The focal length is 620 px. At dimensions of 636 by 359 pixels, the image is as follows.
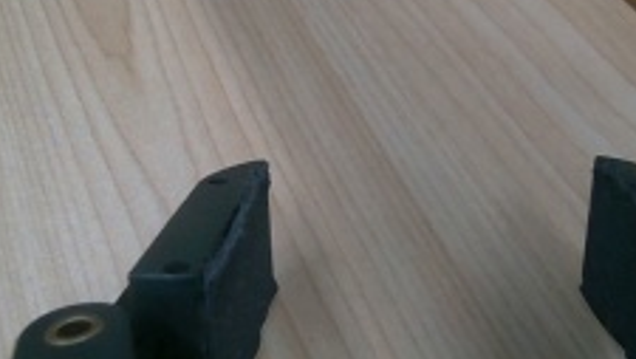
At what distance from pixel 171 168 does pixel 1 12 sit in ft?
0.21

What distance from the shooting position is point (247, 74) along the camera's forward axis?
0.13 meters

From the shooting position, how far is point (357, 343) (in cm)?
10.3

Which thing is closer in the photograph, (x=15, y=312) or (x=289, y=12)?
(x=15, y=312)

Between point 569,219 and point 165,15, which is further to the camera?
point 165,15

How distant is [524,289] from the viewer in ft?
0.34

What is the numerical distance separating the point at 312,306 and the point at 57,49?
84mm

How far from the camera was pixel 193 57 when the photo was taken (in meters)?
0.14

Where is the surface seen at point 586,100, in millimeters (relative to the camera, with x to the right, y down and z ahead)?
(56, -16, 122)

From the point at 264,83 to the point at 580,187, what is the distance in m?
0.07

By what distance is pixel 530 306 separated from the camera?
103mm

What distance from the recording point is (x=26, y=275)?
115mm

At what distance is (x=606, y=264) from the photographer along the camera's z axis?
8.2 centimetres

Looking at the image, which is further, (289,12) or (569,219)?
(289,12)

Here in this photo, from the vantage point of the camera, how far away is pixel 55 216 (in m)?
0.12

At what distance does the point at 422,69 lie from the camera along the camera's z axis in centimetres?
13.0

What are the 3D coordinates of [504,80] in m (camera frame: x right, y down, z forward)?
(0.040, -0.021, 0.127)

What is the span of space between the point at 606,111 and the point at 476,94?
0.088 feet

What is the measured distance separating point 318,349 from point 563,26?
88mm

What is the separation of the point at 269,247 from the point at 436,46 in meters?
0.06

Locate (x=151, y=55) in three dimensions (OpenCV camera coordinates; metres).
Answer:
(-0.036, -0.027, 0.138)
